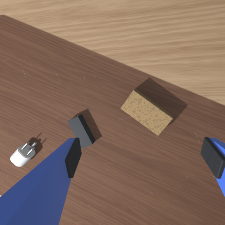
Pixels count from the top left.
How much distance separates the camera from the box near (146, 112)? 20.7 centimeters
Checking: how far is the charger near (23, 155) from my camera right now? 27.0 centimeters
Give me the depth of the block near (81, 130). 24.5 centimeters
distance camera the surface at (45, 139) 28.3 centimeters
